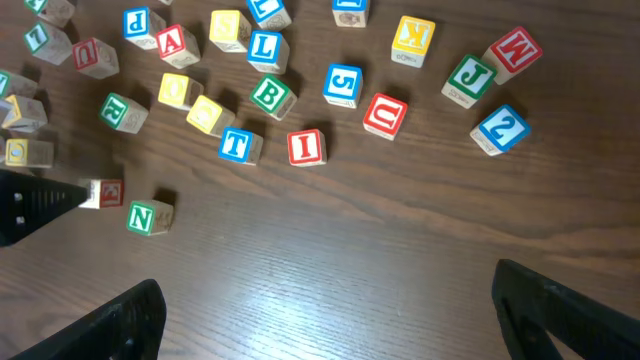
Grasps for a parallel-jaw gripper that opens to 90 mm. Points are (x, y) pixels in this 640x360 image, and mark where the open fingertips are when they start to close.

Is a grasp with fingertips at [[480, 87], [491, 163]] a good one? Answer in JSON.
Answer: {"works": false, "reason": "blocked"}

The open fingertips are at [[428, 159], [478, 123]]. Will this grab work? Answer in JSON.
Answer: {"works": false, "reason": "finger_hits_object"}

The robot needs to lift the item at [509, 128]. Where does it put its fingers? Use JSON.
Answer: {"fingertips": [[477, 114], [511, 154]]}

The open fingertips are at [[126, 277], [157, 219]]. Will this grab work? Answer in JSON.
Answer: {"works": false, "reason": "finger_hits_object"}

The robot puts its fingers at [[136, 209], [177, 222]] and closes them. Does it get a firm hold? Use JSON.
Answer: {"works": true}

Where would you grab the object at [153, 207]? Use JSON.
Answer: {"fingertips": [[139, 245], [172, 187]]}

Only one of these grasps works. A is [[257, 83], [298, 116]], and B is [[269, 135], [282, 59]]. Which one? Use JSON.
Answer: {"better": "A", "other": "blocked"}

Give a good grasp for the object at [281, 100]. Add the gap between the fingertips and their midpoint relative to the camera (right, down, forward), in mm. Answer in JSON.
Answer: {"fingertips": [[244, 118], [308, 75]], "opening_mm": 78, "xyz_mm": [-41, -81, 326]}

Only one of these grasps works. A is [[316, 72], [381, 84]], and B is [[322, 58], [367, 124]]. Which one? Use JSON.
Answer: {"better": "A", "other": "blocked"}

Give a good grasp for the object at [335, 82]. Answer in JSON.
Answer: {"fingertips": [[309, 112], [381, 68]]}

